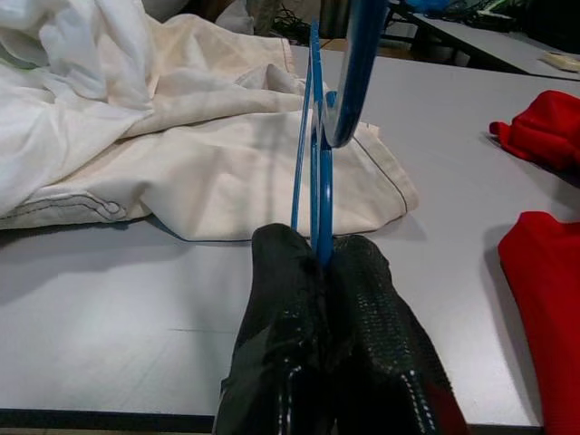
Camera distance of point (215, 267)?
Answer: 22.2 cm
What is the depth value of point (216, 169)?
Answer: 26.3 cm
Find the real distance, not the image one, between point (484, 300) and point (86, 262).
Answer: 24.2 cm
